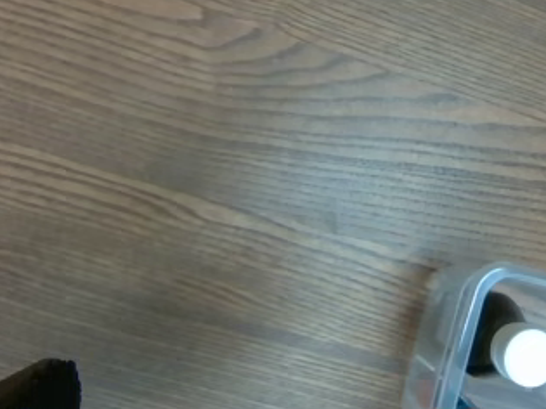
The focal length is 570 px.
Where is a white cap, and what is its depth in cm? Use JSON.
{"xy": [522, 347], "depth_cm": 28.6}
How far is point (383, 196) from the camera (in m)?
0.393
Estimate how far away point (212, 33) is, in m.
0.376
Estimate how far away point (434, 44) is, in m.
0.403
